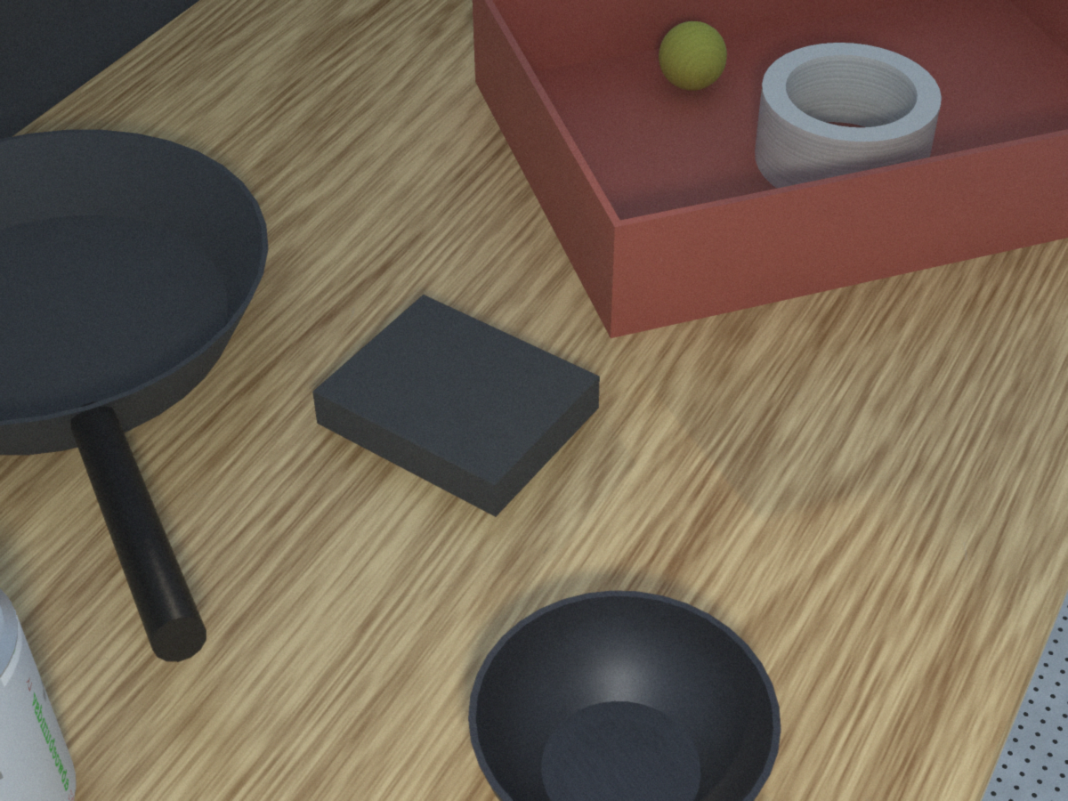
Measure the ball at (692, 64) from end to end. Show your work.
Real size ≈ 4.2 cm
Endpoints: (692, 21), (692, 90)
Apparent size = 90 − 21 = 69 px
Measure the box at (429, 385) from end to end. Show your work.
Real size ≈ 11.4 cm
Endpoints: (361, 349), (556, 451)
Apparent size = √((556 − 361)² + (451 − 349)²) = 220 px
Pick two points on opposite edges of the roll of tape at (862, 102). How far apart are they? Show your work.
Real size ≈ 10.7 cm
Endpoints: (757, 124), (938, 87)
Apparent size = √((938 − 757)² + (124 − 87)²) = 185 px
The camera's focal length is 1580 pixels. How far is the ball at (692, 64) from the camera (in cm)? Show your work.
Depth = focal length × real size / apparent size = 1580 × 4.2 / 69 = 96.2 cm
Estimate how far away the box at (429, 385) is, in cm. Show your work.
Depth = focal length × real size / apparent size = 1580 × 11.4 / 220 = 81.9 cm
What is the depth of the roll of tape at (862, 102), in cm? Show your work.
Depth = focal length × real size / apparent size = 1580 × 10.7 / 185 = 91.4 cm
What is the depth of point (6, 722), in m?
0.57
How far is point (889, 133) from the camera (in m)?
0.89
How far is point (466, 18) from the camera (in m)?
1.07
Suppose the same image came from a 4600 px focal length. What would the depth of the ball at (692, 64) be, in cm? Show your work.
Depth = focal length × real size / apparent size = 4600 × 4.2 / 69 = 280.0 cm
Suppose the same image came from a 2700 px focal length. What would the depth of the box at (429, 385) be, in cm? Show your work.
Depth = focal length × real size / apparent size = 2700 × 11.4 / 220 = 139.9 cm
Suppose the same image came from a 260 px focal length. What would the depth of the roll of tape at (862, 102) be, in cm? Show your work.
Depth = focal length × real size / apparent size = 260 × 10.7 / 185 = 15.0 cm
